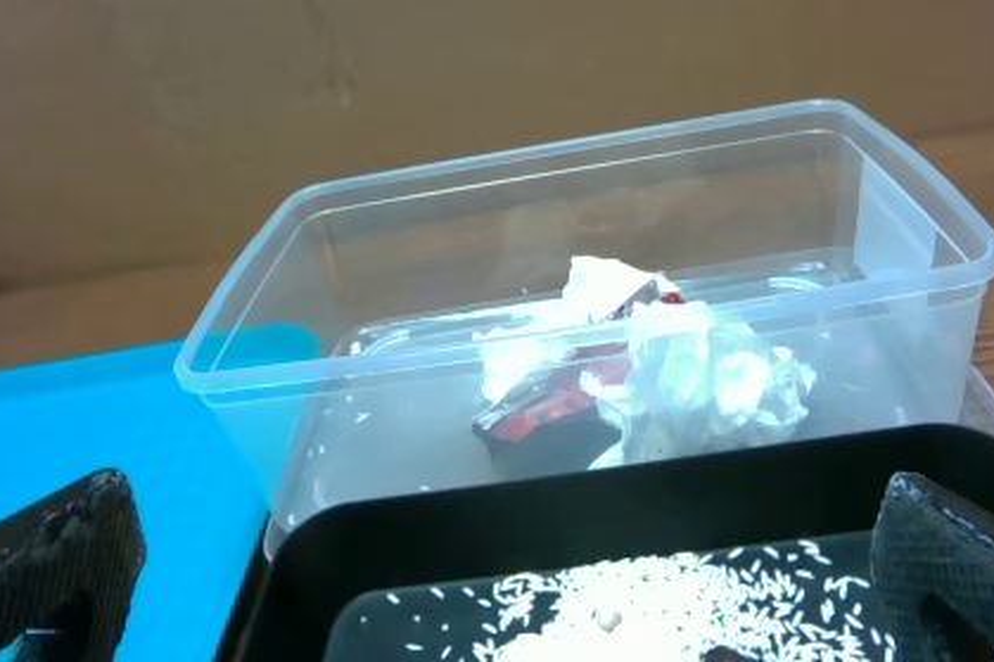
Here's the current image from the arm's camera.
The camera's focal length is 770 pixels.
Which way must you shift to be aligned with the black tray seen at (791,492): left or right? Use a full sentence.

With respect to the fingers, the black tray seen at (791,492) is located on the right.

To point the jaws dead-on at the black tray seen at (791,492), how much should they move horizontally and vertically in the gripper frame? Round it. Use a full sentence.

The sideways and vertical offset from the gripper's axis to the black tray seen at (791,492) is 4 in to the right and 5 in down.

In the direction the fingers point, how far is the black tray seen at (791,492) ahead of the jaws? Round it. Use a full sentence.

The along-axis distance from the fingertips to the black tray seen at (791,492) works out to 6 in.

